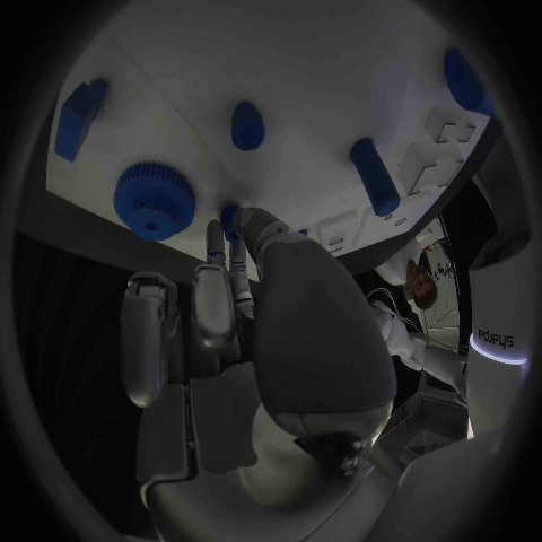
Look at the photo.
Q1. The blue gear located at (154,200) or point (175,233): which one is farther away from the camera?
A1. point (175,233)

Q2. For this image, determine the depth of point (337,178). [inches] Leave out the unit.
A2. 3.8

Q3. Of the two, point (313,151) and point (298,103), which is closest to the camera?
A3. point (298,103)

